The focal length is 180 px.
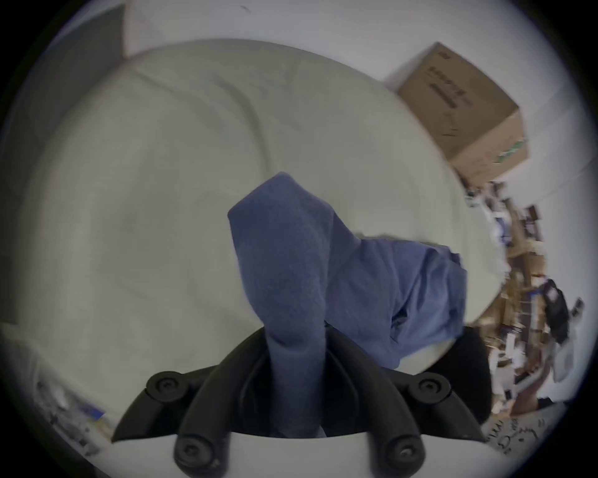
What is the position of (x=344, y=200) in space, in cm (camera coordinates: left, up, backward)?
(-6.6, 5.9, -25.2)

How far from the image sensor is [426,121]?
601 millimetres

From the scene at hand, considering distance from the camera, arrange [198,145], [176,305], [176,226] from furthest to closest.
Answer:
1. [198,145]
2. [176,226]
3. [176,305]

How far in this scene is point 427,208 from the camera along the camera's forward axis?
328mm

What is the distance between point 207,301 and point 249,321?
49 millimetres

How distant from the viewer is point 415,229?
287mm

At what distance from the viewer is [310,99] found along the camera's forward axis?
32.7 cm

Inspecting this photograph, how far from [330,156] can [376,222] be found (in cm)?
13.4

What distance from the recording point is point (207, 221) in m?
0.187

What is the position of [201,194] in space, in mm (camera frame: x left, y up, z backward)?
(121, 56, -193)

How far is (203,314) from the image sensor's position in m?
0.159

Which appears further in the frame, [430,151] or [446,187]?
[430,151]

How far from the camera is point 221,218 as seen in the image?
193 millimetres

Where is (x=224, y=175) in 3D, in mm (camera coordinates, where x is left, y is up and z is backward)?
(98, 84, -208)

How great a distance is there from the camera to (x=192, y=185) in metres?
0.192

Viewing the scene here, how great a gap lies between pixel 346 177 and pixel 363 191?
3.6cm

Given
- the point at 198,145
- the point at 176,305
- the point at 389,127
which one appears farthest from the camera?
the point at 389,127

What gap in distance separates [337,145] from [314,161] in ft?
0.248

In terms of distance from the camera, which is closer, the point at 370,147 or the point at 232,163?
the point at 232,163

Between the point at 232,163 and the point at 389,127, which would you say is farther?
the point at 389,127

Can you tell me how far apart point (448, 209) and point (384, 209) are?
0.287m

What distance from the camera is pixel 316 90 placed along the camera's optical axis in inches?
14.09

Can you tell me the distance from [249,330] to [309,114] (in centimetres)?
38.1
